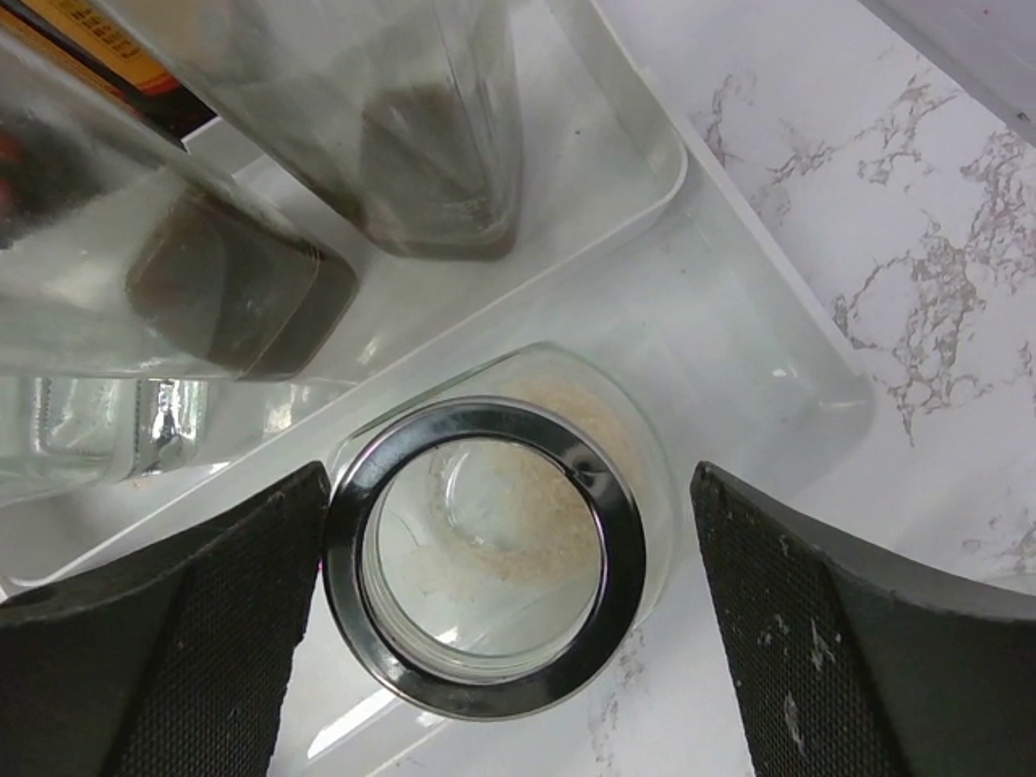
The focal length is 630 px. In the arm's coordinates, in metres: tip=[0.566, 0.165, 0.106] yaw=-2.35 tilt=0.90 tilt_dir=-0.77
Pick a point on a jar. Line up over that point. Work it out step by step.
Jar: at (505, 522)
Spot straight below the gripper: (512, 454)
Gap right in the image: about -0.002 m
Gap up in the image: about -0.025 m
Image right, in the arm's axes = (cos(yaw), sin(yaw)) = (cos(-2.35), sin(-2.35)) = (-0.703, -0.711)
Image up, in the arm's axes = (-sin(yaw), cos(yaw)) = (0.711, -0.703)
Move = gap right * image right + gap up * image up = -0.002 * (-0.703, -0.711) + (-0.025) * (0.711, -0.703) = (-0.016, 0.019) m
New position = tip + move = (0.566, 0.165) + (-0.016, 0.019) = (0.550, 0.184) m
Length of the move = sqrt((-0.016)^2 + 0.019^2) = 0.025 m
Already lined up (within 0.02 m)? 0.025 >= 0.02, so no
